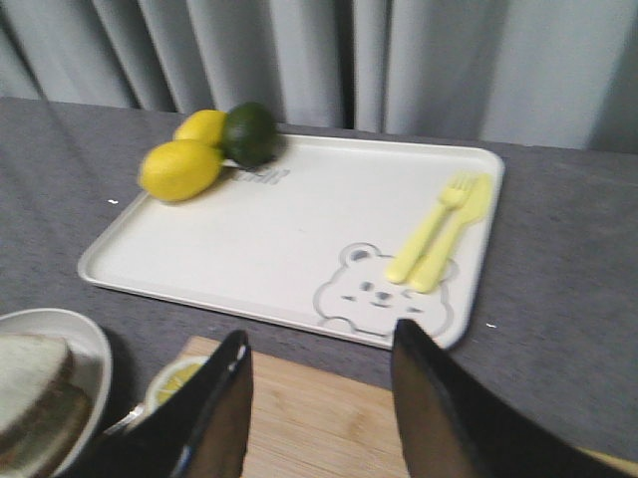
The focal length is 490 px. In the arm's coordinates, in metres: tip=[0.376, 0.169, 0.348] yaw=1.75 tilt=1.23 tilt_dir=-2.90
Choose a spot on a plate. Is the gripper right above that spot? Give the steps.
Plate: at (85, 338)
Spot straight below the gripper: below the image
Offset right in the image ~ -0.234 m
Offset up in the image ~ 0.184 m
Image right, in the arm's axes = (cos(yaw), sin(yaw)) = (cos(1.75), sin(1.75)) = (-0.178, 0.984)
Image up, in the arm's axes = (-sin(yaw), cos(yaw)) = (-0.984, -0.178)
Move = offset right * image right + offset up * image up = -0.234 * (-0.178, 0.984) + 0.184 * (-0.984, -0.178) = (-0.139, -0.263) m
Goal = tip + move = (0.376, 0.169) + (-0.139, -0.263) = (0.237, -0.094) m
Distance to move = sqrt((-0.139)**2 + (-0.263)**2) = 0.297 m
Lined up (within 0.02 m)? 0.297 >= 0.02, so no
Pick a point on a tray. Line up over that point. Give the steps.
Tray: at (280, 241)
Spot straight below the gripper: below the image
Offset right in the image ~ -0.079 m
Offset up in the image ~ 0.292 m
Image right, in the arm's axes = (cos(yaw), sin(yaw)) = (cos(1.75), sin(1.75)) = (-0.178, 0.984)
Image up, in the arm's axes = (-sin(yaw), cos(yaw)) = (-0.984, -0.178)
Move = offset right * image right + offset up * image up = -0.079 * (-0.178, 0.984) + 0.292 * (-0.984, -0.178) = (-0.273, -0.130) m
Goal = tip + move = (0.376, 0.169) + (-0.273, -0.130) = (0.103, 0.039) m
Distance to move = sqrt((-0.273)**2 + (-0.130)**2) = 0.302 m
Lined up before the move (within 0.02 m)? 0.302 >= 0.02, so no
